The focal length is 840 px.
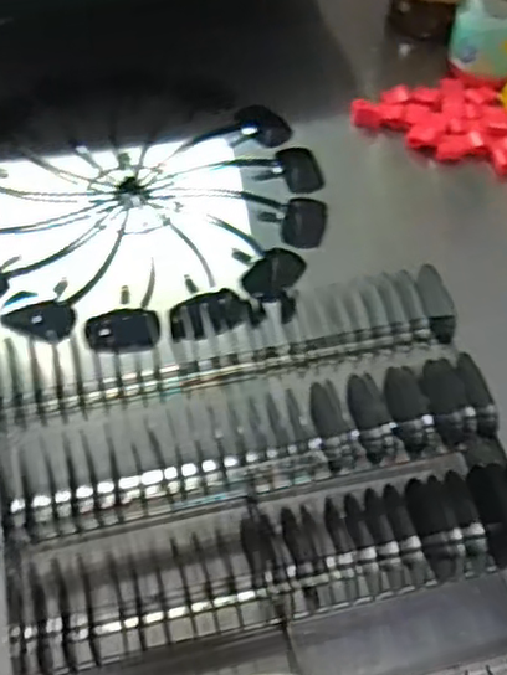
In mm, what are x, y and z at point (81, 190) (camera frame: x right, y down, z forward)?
(-150, -128, 742)

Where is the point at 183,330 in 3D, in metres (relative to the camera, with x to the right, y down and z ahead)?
(-0.055, -0.005, 0.663)

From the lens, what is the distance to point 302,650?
0.553 m

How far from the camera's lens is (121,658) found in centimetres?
53.7

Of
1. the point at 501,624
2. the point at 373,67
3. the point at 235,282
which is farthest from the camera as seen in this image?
the point at 373,67

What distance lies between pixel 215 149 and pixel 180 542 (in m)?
0.381

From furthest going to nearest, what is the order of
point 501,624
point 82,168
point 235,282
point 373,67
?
point 373,67
point 82,168
point 235,282
point 501,624

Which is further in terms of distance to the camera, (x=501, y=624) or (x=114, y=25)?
(x=114, y=25)

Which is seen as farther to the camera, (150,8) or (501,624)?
(150,8)

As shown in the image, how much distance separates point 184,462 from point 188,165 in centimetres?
28.9

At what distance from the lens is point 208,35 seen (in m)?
0.810

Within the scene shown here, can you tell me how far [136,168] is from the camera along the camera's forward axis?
751 millimetres

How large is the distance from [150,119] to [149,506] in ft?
1.269

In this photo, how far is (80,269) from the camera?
2.224 feet

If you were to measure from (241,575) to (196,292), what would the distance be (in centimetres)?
22.5

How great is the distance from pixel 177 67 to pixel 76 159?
140 mm

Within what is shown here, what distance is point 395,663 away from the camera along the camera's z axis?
1.766 feet

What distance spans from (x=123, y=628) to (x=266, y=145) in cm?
45.7

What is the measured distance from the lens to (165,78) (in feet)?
2.657

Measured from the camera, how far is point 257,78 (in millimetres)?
851

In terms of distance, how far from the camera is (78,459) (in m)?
0.600

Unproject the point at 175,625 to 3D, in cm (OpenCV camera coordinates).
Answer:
(-5.1, 19.2, 55.1)
